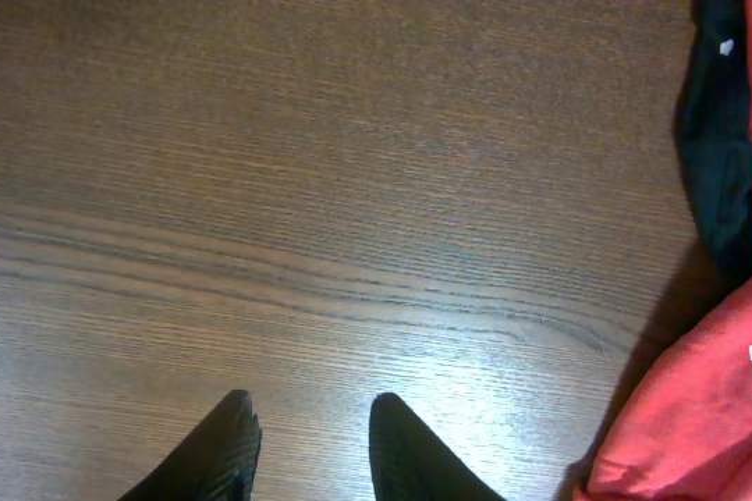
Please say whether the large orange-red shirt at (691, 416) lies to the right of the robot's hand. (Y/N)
Y
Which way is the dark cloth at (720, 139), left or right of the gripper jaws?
That's right.
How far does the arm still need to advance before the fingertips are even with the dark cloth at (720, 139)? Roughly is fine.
About 12 cm.
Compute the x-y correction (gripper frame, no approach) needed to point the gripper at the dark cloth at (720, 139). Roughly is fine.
You'd move 17 cm to the right and 3 cm up.
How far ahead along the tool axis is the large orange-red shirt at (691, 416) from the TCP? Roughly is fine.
10 cm.
